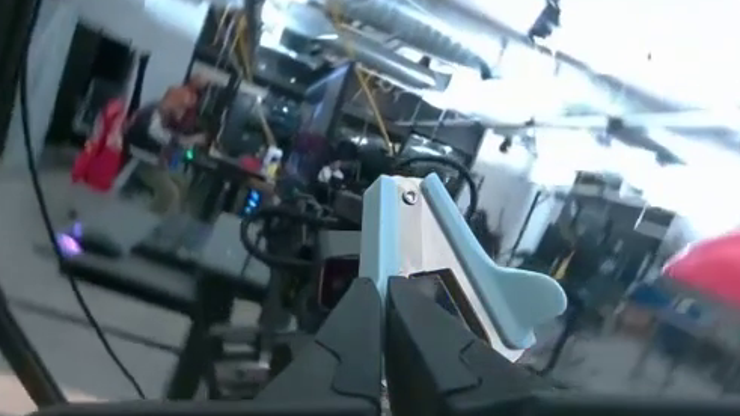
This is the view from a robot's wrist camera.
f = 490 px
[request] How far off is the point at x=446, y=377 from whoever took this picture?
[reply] Depth: 6.5 centimetres.
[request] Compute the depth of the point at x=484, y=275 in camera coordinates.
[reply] 16.2 centimetres, roughly.
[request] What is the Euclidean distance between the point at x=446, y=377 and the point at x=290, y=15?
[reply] Close to 554.8 centimetres.
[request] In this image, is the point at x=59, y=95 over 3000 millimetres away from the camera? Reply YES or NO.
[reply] YES
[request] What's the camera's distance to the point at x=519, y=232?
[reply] Roughly 541.1 centimetres.
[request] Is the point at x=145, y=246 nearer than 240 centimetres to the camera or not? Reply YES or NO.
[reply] YES
